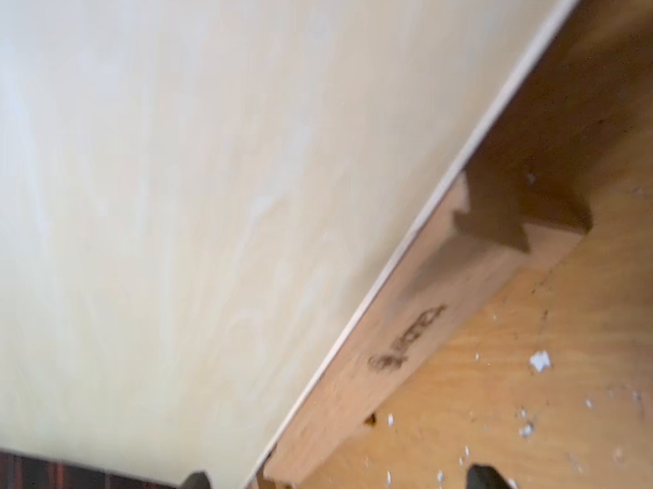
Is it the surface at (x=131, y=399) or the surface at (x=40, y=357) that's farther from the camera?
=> The surface at (x=131, y=399)
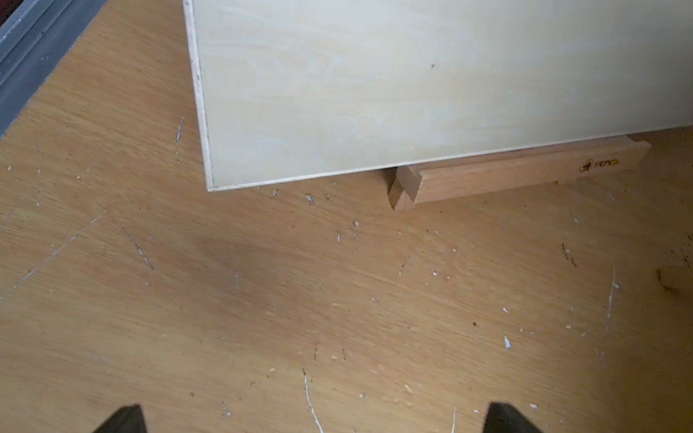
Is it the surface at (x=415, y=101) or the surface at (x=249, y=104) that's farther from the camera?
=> The surface at (x=415, y=101)
